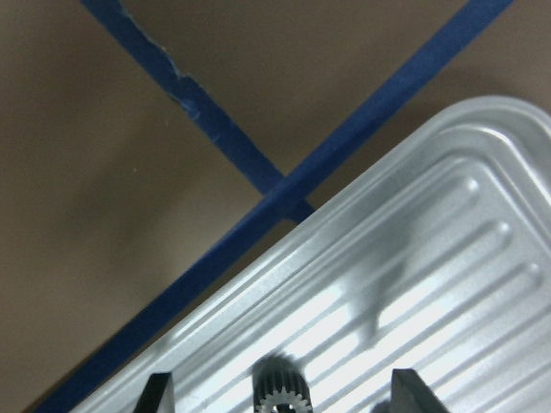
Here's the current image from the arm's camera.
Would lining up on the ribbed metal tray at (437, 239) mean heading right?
Yes.
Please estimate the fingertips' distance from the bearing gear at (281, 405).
0.7 cm.
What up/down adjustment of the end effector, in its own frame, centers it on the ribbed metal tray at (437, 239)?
Up 5.5 cm.
